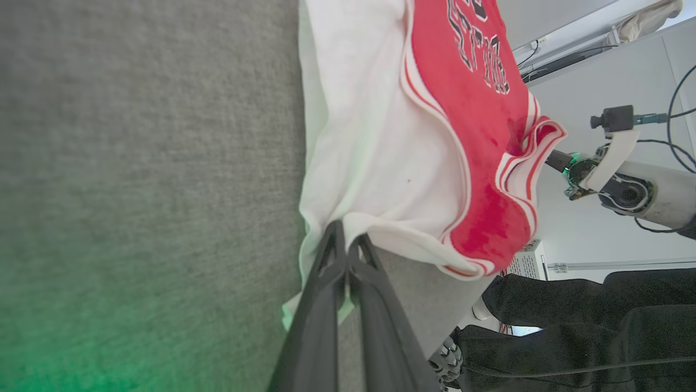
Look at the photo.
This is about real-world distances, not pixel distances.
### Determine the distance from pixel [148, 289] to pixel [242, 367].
approx. 3.8 cm

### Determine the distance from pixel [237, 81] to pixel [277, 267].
approx. 6.0 cm

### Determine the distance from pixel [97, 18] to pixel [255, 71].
approx. 4.0 cm

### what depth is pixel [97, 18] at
approx. 6.0 cm

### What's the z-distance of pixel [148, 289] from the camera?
approx. 6.5 cm

